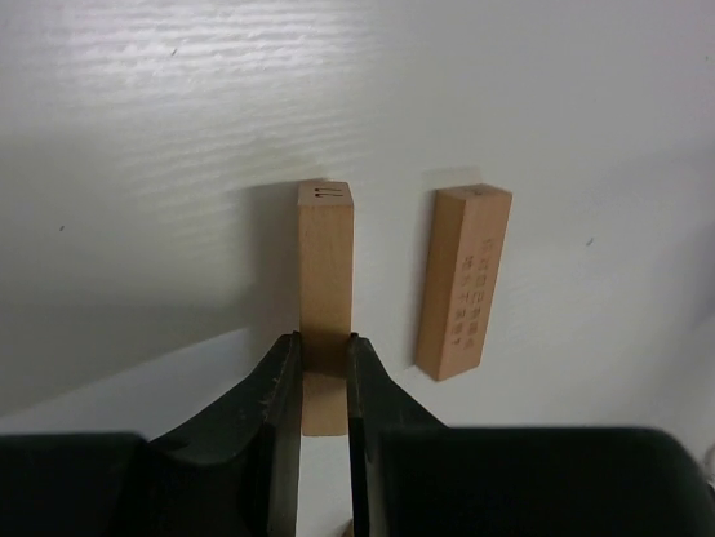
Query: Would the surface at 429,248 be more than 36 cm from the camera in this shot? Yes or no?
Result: no
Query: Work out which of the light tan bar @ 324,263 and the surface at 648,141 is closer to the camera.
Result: It's the light tan bar @ 324,263.
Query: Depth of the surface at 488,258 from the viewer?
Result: Roughly 18.7 cm.
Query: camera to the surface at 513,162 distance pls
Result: 19.6 cm from the camera.
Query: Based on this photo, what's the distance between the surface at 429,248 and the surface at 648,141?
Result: I get 14.2 cm.
